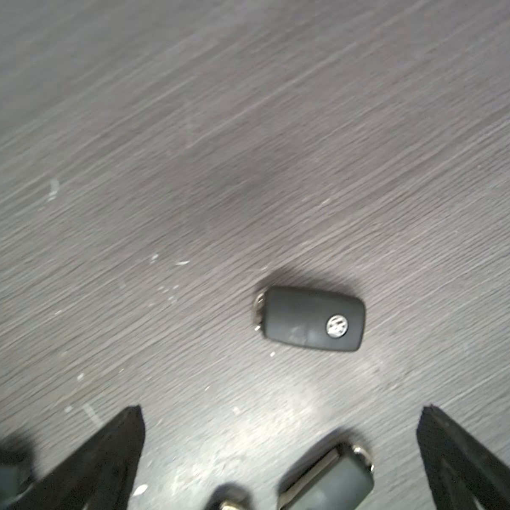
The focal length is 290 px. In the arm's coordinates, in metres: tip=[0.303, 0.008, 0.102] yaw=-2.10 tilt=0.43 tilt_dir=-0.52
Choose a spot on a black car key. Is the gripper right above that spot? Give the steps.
Black car key: at (306, 317)
Spot straight below the gripper: (292, 340)
Error right in the picture ≈ 0.009 m
Error up in the picture ≈ 0.013 m
Picture right, in the arm's axes = (cos(yaw), sin(yaw)) = (cos(-2.10), sin(-2.10)) = (-0.505, -0.863)
Picture up, in the arm's axes = (-sin(yaw), cos(yaw)) = (0.863, -0.505)
Move = error right × picture right + error up × picture up = 0.009 × (-0.505, -0.863) + 0.013 × (0.863, -0.505) = (0.007, -0.014) m
New position = tip + move = (0.303, 0.008) + (0.007, -0.014) = (0.310, -0.006) m
Length of the move = √(0.007² + (-0.014)²) = 0.016 m
Lined up (within 0.02 m)? 0.016 < 0.02, so yes
